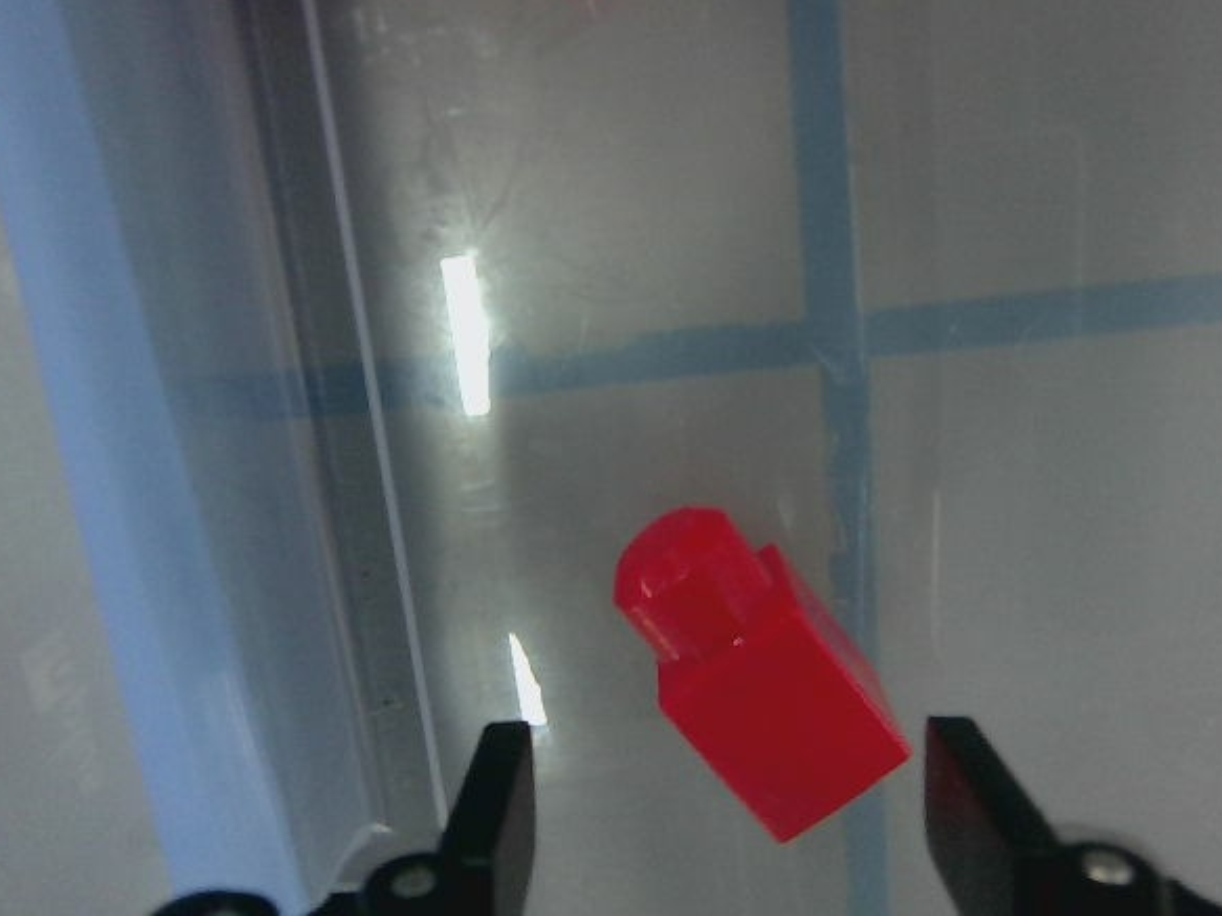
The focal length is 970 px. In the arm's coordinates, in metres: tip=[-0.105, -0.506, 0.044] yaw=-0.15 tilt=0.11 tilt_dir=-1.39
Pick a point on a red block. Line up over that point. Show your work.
Red block: pixel (764, 678)
Spot straight below the gripper: (718, 720)
Error right in the picture ≈ 0.008 m
Error up in the picture ≈ 0.007 m
Picture right, in the arm's axes = (cos(yaw), sin(yaw)) = (cos(-0.15), sin(-0.15)) = (0.989, -0.149)
Picture up, in the arm's axes = (-sin(yaw), cos(yaw)) = (0.149, 0.989)
Move = error right * picture right + error up * picture up = 0.008 * (0.989, -0.149) + 0.007 * (0.149, 0.989) = (0.009, 0.006) m
New position = tip + move = (-0.105, -0.506) + (0.009, 0.006) = (-0.096, -0.500) m
Distance to move = sqrt(0.009^2 + 0.006^2) = 0.011 m
Already lined up (within 0.02 m)? 0.011 < 0.02, so yes
